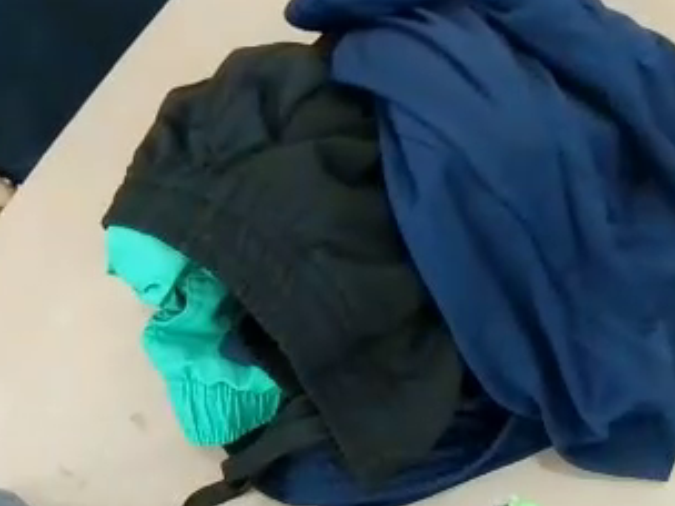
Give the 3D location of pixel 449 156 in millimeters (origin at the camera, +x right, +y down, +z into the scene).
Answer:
(48, -42, 343)

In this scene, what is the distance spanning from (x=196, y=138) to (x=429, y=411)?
0.584ft

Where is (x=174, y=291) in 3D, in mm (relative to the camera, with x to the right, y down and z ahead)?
(-81, 19, 394)

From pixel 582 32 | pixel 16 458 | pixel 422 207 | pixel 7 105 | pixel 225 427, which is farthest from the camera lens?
pixel 7 105

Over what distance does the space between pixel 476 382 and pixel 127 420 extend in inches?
8.58

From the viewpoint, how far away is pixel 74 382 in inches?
19.31

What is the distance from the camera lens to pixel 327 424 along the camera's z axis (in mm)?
349

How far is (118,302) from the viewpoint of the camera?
1.653 ft

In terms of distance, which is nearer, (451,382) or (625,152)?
(451,382)

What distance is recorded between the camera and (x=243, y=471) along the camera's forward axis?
40.6 centimetres

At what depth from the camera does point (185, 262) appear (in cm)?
39.0

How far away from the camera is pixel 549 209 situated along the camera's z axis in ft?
1.16

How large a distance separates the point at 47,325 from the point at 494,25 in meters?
0.34

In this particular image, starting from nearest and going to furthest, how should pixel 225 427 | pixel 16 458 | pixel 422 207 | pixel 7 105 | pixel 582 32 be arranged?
1. pixel 422 207
2. pixel 582 32
3. pixel 225 427
4. pixel 16 458
5. pixel 7 105

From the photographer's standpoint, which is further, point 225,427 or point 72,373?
point 72,373

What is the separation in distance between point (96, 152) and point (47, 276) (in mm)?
95

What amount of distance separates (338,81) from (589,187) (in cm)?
12.9

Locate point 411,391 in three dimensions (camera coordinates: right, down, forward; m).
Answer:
(0.034, 0.062, 0.357)

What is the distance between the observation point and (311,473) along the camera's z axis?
40.1 cm

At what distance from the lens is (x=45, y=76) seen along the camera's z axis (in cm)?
69.0

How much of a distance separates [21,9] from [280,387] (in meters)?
0.44

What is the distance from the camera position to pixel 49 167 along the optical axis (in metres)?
0.55
